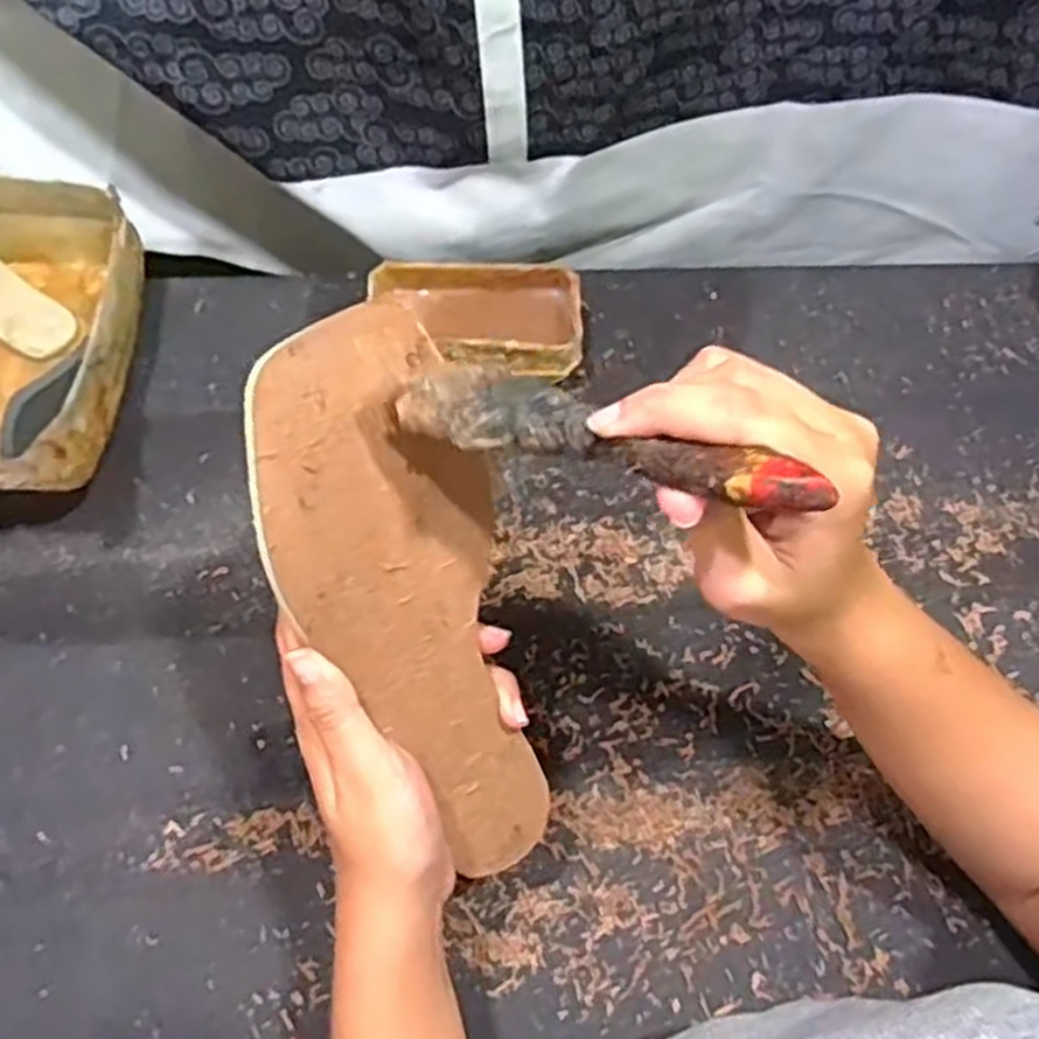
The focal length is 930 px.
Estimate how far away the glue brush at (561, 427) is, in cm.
27.2
